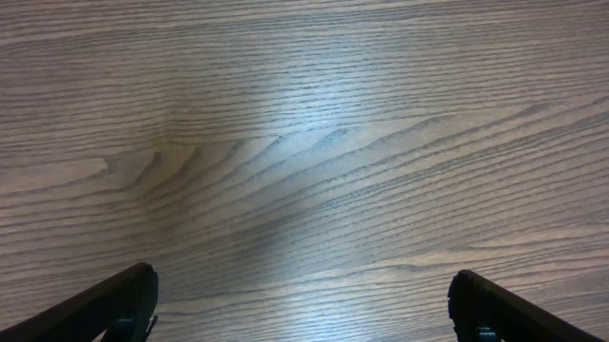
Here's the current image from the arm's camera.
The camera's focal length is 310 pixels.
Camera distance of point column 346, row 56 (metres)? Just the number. 0.246
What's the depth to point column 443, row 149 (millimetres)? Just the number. 266
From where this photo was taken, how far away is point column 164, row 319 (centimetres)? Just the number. 24.8
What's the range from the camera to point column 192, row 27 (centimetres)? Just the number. 22.7
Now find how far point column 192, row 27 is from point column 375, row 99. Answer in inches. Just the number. 5.9
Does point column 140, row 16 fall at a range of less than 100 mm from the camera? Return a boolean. False
